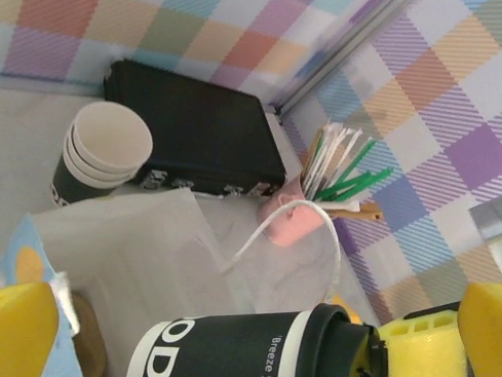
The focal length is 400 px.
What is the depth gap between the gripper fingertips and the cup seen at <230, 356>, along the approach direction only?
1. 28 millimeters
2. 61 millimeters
2
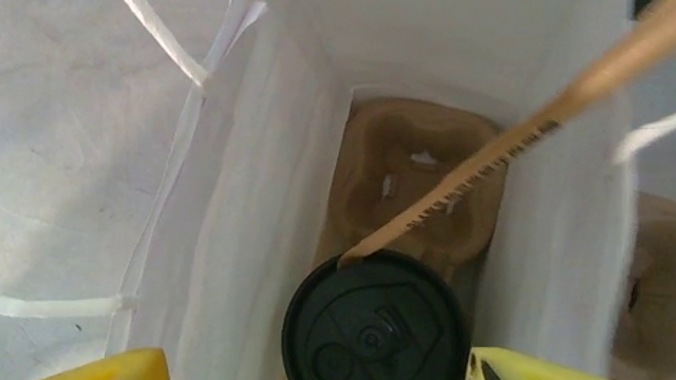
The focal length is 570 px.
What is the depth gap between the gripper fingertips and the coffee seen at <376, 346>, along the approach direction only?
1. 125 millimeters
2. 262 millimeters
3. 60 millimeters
1
